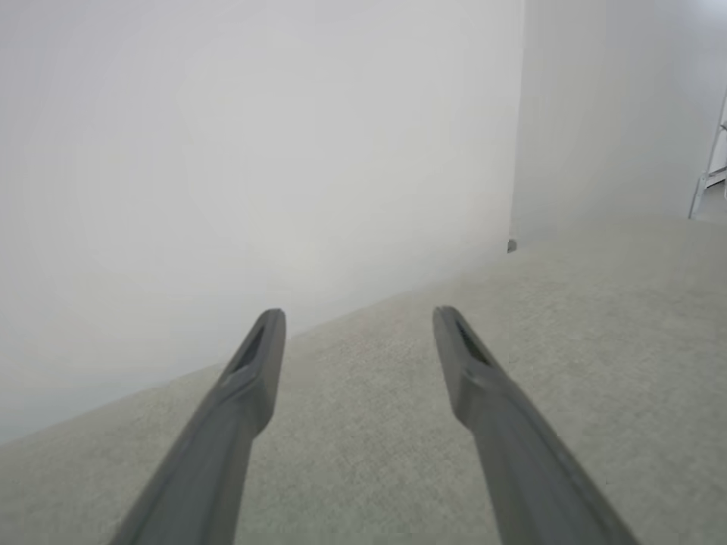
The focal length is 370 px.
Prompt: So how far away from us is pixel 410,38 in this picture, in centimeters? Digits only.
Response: 47.0

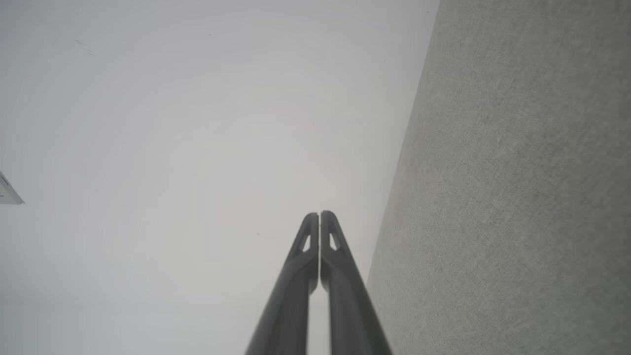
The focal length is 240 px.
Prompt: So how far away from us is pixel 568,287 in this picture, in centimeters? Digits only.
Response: 12.5

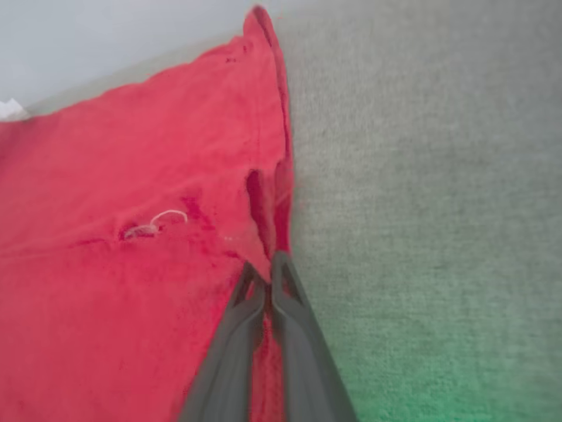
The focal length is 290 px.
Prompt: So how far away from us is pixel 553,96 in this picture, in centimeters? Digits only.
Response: 12.4

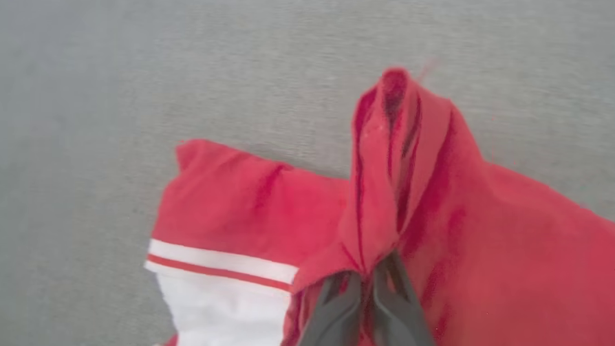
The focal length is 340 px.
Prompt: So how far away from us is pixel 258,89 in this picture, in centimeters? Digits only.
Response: 27.4

